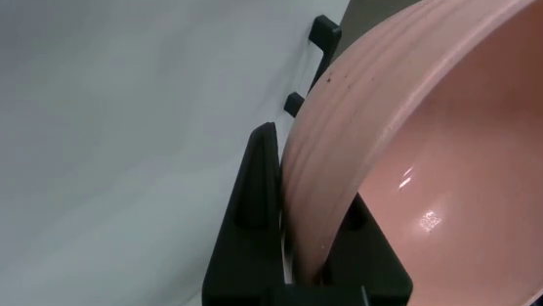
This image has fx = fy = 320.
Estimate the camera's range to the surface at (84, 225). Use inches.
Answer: Depth: 9.3 inches.
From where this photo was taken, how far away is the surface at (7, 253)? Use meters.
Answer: Somewhere near 0.199 meters.
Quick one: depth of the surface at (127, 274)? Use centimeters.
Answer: That's 34.4 centimeters.
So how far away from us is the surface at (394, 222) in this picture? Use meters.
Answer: I'd say 0.156 meters.
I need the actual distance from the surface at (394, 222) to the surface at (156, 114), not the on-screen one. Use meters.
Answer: They're about 0.160 meters apart.
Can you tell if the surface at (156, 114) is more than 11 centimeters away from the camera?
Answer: Yes.
